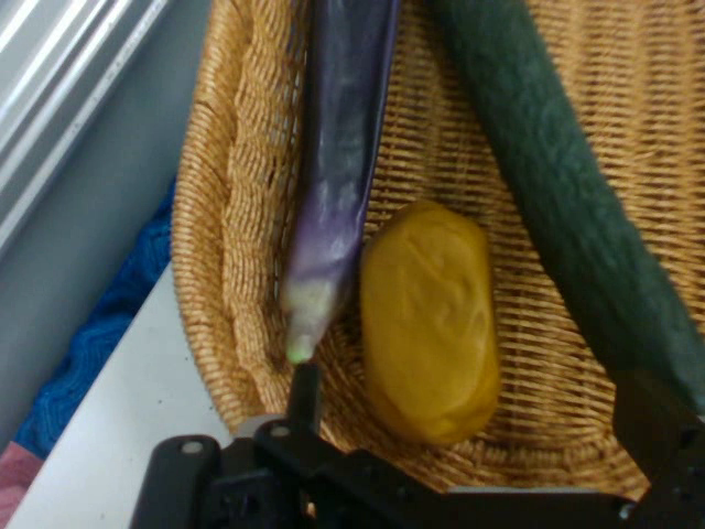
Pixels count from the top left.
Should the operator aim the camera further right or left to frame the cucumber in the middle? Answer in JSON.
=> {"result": "right"}
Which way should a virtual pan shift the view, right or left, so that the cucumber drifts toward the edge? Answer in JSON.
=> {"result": "left"}
